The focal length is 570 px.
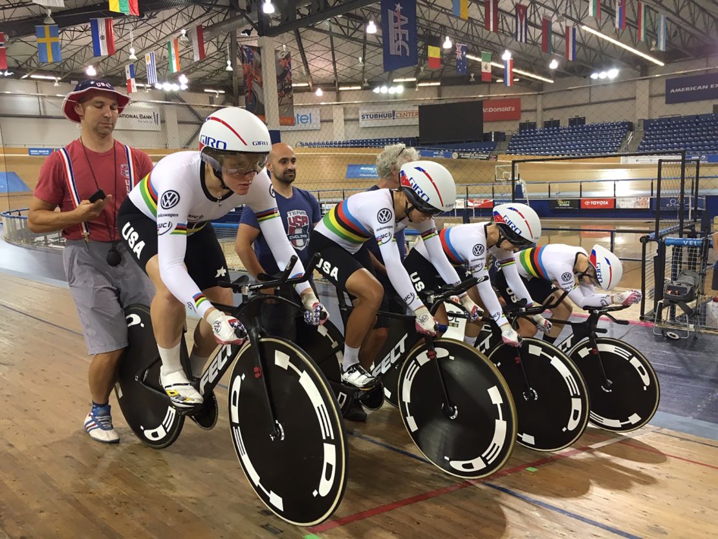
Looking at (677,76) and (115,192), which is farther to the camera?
(677,76)

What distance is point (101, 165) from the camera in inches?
102

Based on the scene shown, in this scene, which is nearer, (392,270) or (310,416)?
(310,416)

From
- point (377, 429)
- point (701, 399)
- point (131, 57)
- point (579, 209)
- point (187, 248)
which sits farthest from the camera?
point (131, 57)

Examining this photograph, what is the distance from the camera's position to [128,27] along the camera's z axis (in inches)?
938

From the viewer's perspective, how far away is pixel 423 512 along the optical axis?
7.04ft

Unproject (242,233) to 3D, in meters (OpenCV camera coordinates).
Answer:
(-0.64, -0.20, 3.15)

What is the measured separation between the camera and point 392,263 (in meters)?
2.47

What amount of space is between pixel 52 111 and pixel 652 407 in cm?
2884

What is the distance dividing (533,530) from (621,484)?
677 millimetres

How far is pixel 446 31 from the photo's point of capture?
26.5 metres

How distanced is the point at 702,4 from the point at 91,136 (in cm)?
2695

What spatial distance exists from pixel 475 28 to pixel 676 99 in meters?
9.64

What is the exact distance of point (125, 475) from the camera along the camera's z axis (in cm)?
246

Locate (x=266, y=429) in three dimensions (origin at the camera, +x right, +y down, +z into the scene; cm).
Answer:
(-32, 55, 197)

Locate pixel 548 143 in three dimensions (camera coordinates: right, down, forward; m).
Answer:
(8.71, -5.80, 26.36)

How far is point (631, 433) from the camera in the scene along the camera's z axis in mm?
3123

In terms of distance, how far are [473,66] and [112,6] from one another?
2547cm

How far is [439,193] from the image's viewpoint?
2.38 meters

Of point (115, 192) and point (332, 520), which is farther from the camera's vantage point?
point (115, 192)

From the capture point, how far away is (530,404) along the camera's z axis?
2844 mm

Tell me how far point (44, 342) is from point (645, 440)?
14.5ft

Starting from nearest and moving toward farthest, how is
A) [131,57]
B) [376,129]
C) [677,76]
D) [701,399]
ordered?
[701,399] < [131,57] < [677,76] < [376,129]
